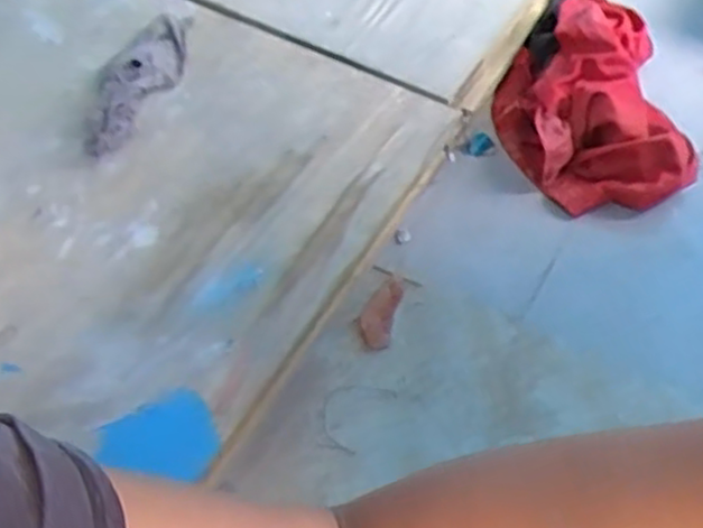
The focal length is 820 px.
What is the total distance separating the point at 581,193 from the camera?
100.5cm

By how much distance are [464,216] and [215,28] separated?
0.398m

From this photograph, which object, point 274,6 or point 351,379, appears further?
point 274,6

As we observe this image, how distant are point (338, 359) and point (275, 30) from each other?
44.6 centimetres

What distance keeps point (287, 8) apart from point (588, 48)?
1.247 ft

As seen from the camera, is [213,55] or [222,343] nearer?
[222,343]

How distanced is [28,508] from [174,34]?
0.897m

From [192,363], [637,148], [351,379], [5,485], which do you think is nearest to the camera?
[5,485]

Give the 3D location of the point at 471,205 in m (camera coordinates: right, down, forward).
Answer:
(0.151, -0.073, 1.026)

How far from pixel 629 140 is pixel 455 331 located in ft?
1.041

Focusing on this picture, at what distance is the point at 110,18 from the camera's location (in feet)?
3.482

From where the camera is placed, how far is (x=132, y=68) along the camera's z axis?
0.962m

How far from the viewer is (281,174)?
0.917m

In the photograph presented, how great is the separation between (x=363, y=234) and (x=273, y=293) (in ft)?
0.380

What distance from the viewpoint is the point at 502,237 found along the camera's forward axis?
0.998 metres

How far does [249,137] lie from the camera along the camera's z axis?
0.977 metres

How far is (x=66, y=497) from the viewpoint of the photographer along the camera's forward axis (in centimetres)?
22.2

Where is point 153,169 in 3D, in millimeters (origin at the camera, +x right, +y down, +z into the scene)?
(-224, -106, 928)

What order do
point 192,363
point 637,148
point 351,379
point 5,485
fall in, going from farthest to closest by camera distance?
1. point 637,148
2. point 351,379
3. point 192,363
4. point 5,485

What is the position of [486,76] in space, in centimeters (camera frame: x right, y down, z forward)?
(17.5, -24.3, 105.9)

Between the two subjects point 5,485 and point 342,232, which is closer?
point 5,485

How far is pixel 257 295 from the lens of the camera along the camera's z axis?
0.832 metres

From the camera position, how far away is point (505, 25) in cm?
105.7
